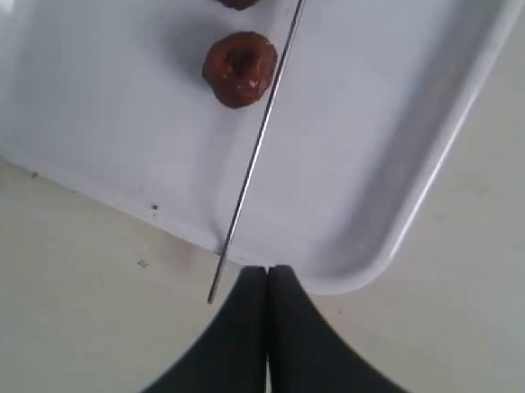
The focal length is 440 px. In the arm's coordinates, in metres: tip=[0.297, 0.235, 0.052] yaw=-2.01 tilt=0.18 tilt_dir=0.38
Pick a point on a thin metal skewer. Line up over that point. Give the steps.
Thin metal skewer: at (291, 32)
Going straight down, the gripper lands at: (285, 216)
Error right in the picture ≈ -0.001 m
Error up in the picture ≈ 0.075 m
Picture right, in the arm's axes = (cos(yaw), sin(yaw)) = (cos(-2.01), sin(-2.01)) = (-0.425, -0.905)
Picture up, in the arm's axes = (-sin(yaw), cos(yaw)) = (0.905, -0.425)
Move = error right × picture right + error up × picture up = -0.001 × (-0.425, -0.905) + 0.075 × (0.905, -0.425) = (0.068, -0.031) m
New position = tip + move = (0.297, 0.235) + (0.068, -0.031) = (0.365, 0.204) m
Distance to move = √(0.068² + (-0.031)²) = 0.075 m
Lined up before moving (within 0.02 m)? 0.075 ≥ 0.02, so no
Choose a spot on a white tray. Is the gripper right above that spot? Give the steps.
White tray: at (95, 98)
Going straight down, the gripper lands at: (285, 216)
Error right in the picture ≈ -0.083 m
Error up in the picture ≈ 0.046 m
Picture right, in the arm's axes = (cos(yaw), sin(yaw)) = (cos(-2.01), sin(-2.01)) = (-0.425, -0.905)
Picture up, in the arm's axes = (-sin(yaw), cos(yaw)) = (0.905, -0.425)
Move = error right × picture right + error up × picture up = -0.083 × (-0.425, -0.905) + 0.046 × (0.905, -0.425) = (0.077, 0.056) m
New position = tip + move = (0.297, 0.235) + (0.077, 0.056) = (0.374, 0.291) m
Distance to move = √(0.077² + 0.056²) = 0.095 m
Lined up (within 0.02 m)? 0.095 ≥ 0.02, so no
